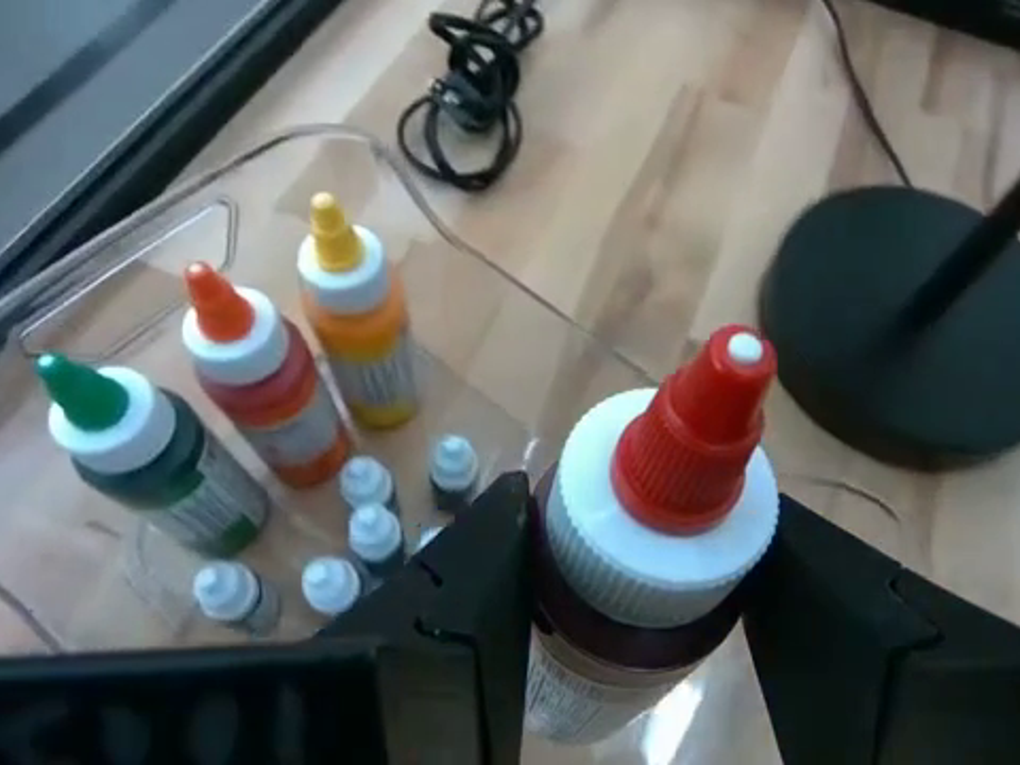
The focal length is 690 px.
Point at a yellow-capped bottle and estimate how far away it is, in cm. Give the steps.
Position in the image: (358, 319)
Edge pixels: (314, 329), (402, 291)
Apparent span = sqrt((402 - 314)^2 + (329 - 291)^2) = 96 px
True span ≈ 3.1 cm
Depth = focal length * true span / apparent span = 690 * 3.1 / 96 = 22.3 cm
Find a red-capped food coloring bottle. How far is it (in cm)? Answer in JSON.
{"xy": [664, 500], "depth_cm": 7.8}
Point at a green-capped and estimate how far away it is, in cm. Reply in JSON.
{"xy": [145, 445], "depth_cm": 19.2}
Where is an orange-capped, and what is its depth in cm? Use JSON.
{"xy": [258, 383], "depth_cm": 20.9}
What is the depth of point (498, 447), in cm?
30.1
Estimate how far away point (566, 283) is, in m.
0.344
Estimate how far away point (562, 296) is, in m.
0.340
